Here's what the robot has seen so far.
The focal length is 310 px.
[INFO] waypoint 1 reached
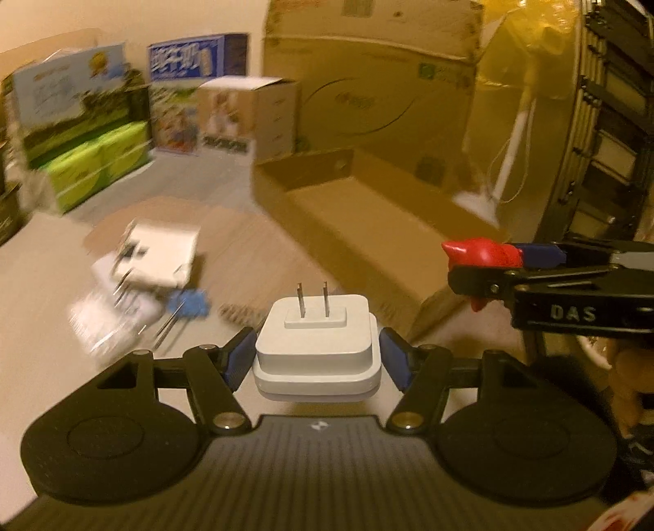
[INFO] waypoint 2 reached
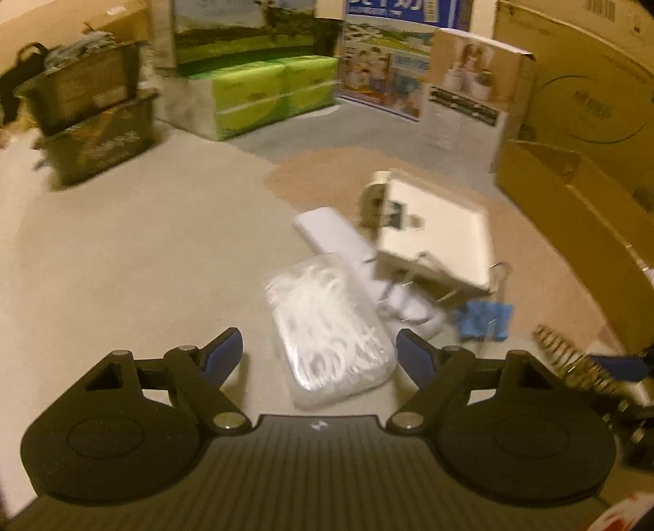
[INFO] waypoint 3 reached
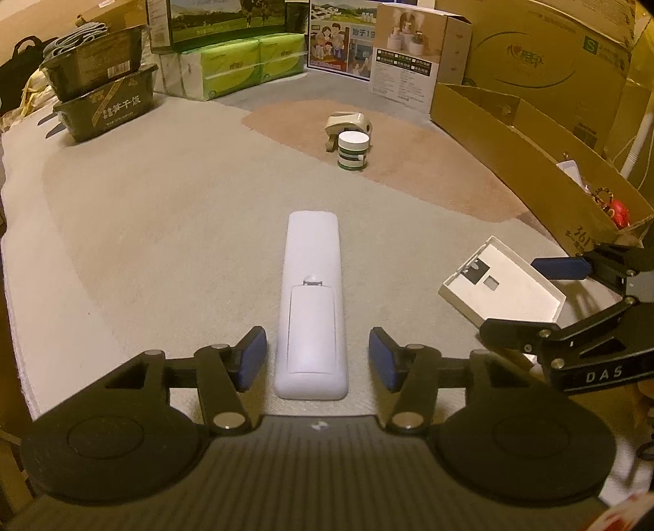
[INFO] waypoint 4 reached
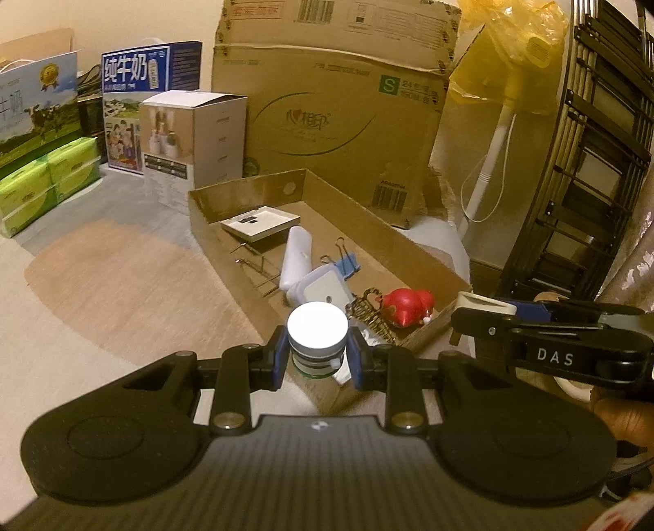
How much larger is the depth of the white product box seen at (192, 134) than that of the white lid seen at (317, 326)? 23.3 cm
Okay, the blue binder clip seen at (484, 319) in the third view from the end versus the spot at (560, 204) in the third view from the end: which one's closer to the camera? the blue binder clip seen at (484, 319) in the third view from the end
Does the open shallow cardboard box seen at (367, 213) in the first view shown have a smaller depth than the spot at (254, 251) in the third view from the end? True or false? false
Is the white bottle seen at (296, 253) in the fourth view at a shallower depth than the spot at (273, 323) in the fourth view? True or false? false
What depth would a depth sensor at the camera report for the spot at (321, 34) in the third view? 55.1 cm
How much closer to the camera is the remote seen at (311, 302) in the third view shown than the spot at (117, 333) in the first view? 7.1 cm
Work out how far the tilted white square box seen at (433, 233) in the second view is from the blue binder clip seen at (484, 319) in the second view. 7.0 cm
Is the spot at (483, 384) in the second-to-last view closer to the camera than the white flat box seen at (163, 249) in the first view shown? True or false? true
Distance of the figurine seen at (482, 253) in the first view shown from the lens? 16.4 cm
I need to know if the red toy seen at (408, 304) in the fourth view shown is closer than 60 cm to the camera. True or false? true
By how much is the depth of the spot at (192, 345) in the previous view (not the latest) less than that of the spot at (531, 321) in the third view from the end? 2.8 cm
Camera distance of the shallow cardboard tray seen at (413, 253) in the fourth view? 38.5 cm
